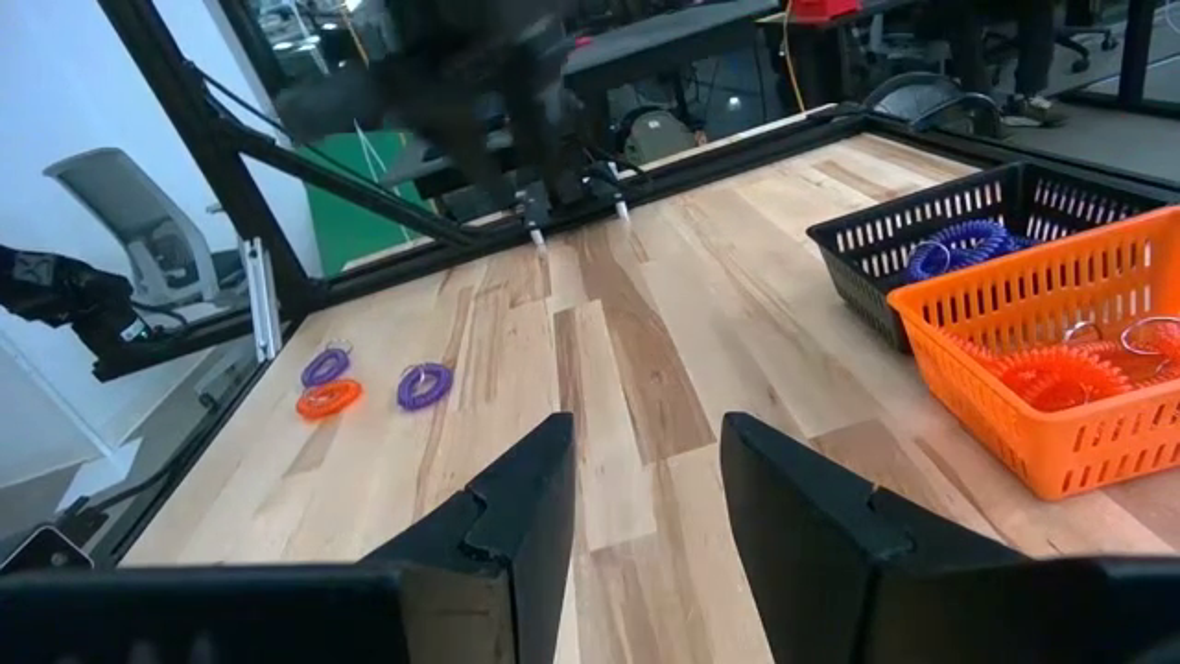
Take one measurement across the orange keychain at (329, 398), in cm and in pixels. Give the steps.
True size ≈ 5.9 cm
Edge pixels: (297, 410), (362, 388)
Size in pixels = √((362 - 297)² + (410 - 388)²) = 69 px
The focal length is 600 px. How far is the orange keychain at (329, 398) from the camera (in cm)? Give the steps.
Depth = focal length · true size / size in pixels = 600 · 5.9 / 69 = 51.3 cm
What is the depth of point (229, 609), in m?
0.04
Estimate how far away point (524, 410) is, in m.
0.42
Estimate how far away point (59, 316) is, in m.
0.71
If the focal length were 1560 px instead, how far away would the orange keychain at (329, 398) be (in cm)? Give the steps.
Depth = focal length · true size / size in pixels = 1560 · 5.9 / 69 = 133.4 cm
